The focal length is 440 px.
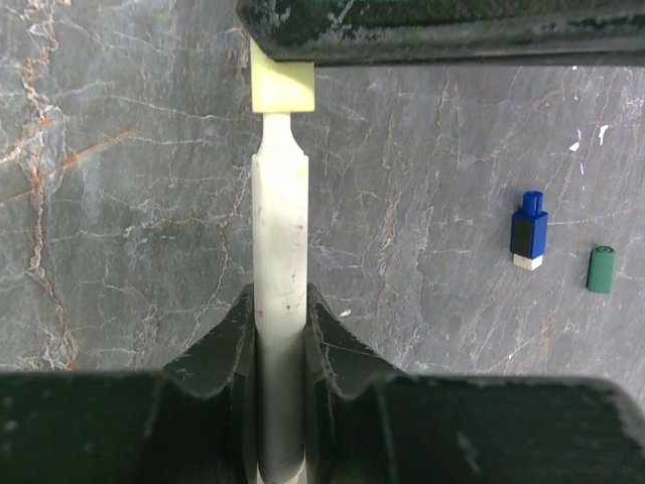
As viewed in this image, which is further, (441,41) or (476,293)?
(476,293)

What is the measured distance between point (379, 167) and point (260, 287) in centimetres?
9.3

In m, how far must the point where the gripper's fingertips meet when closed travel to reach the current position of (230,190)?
0.039

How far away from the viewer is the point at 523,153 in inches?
8.70

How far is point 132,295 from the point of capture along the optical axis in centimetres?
13.5

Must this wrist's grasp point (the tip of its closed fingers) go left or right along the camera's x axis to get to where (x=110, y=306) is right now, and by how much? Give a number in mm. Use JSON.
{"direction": "left", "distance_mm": 53}

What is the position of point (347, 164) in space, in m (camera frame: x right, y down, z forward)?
(0.009, -0.029, 0.165)

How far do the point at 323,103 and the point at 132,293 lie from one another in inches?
3.55

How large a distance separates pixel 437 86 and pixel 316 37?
0.374ft

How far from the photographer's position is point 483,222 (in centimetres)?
22.0

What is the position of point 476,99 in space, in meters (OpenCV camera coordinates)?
(0.065, -0.061, 0.192)

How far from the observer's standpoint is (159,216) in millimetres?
132

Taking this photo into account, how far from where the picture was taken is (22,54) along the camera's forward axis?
10.1 cm

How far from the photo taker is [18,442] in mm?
30

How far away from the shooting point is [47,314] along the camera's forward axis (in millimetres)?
122

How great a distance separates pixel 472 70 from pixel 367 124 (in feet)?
0.185

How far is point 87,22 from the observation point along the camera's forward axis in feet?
0.349

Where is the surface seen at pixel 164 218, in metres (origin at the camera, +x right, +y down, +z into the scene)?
(-0.049, -0.007, 0.133)

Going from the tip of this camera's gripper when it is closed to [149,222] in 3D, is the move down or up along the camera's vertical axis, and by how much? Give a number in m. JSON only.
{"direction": "up", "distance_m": 0.023}

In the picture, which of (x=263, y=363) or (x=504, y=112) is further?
(x=504, y=112)

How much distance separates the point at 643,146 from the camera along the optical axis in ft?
0.930

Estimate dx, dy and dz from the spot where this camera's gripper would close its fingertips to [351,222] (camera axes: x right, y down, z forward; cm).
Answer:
(2.5, -2.5, 2.6)

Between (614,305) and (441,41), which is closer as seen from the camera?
(441,41)

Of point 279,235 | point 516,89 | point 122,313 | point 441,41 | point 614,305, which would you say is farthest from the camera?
point 614,305

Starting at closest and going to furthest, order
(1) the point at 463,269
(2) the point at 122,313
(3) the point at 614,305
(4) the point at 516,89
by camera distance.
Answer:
(2) the point at 122,313 → (4) the point at 516,89 → (1) the point at 463,269 → (3) the point at 614,305

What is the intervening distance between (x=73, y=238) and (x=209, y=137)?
50 mm
